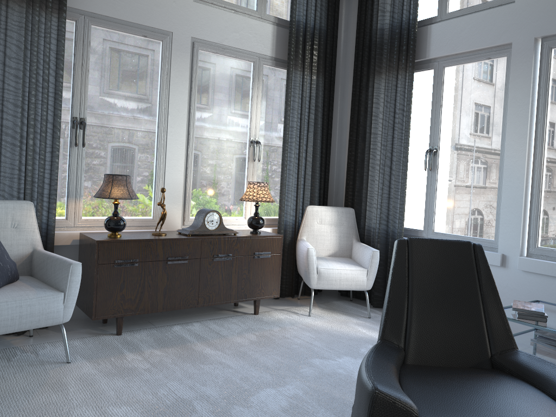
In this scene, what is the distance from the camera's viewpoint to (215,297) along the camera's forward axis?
337 centimetres

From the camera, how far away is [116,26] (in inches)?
132

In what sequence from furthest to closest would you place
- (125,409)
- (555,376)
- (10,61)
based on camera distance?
(10,61)
(125,409)
(555,376)

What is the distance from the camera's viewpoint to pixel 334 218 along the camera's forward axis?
4.19 meters

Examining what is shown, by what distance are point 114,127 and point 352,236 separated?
2.16m

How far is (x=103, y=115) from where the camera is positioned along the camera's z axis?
335 cm

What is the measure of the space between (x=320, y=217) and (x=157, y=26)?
202cm

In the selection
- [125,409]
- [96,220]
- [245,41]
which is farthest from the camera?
[245,41]

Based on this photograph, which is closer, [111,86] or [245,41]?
[111,86]

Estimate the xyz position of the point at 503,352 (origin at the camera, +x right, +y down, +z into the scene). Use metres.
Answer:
(0.88, 0.64, 1.88)

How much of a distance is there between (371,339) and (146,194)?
1902 millimetres

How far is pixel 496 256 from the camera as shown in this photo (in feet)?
11.0

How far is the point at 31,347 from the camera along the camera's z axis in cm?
273

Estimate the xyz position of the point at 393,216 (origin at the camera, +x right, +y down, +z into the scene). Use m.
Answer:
(0.96, 0.23, 4.00)

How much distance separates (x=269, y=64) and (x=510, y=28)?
187 centimetres

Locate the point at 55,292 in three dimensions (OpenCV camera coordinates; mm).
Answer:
(-1153, 538, 2495)

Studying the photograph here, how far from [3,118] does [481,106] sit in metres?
3.23

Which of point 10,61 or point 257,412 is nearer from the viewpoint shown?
point 257,412

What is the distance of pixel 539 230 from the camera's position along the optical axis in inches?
126

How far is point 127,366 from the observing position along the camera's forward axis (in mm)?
2530

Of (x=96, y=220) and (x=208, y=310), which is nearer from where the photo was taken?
(x=96, y=220)

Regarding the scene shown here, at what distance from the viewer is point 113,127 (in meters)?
3.39

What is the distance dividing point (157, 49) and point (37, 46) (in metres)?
0.87
